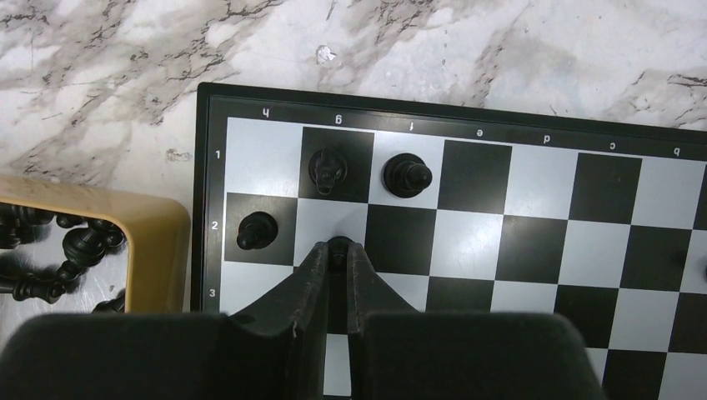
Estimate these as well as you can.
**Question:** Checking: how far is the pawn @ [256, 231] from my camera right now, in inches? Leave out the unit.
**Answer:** 6.2

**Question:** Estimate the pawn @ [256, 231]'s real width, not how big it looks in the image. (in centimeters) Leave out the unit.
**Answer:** 1.7

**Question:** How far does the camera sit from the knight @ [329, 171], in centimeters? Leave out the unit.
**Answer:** 14.5

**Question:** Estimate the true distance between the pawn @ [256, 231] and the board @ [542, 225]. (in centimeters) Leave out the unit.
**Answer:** 13.1

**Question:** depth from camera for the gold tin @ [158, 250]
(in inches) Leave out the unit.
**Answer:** 5.7

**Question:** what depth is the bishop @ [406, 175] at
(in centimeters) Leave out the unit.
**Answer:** 14.2

